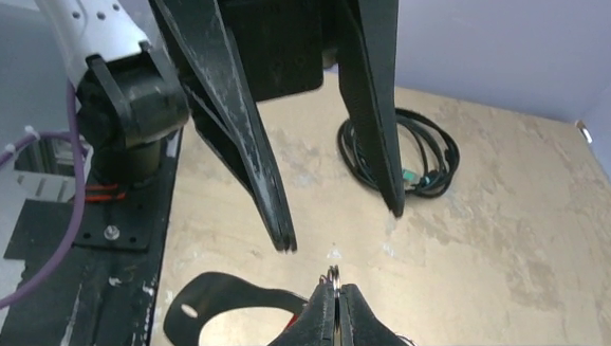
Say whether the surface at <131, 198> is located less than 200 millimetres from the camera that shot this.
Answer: nope
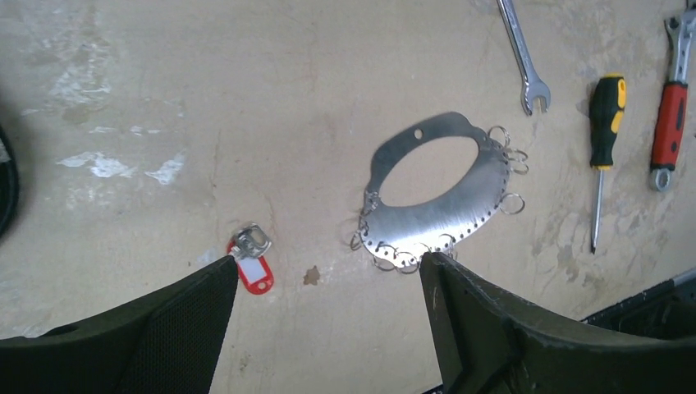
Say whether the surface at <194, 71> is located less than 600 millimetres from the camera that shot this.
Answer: yep
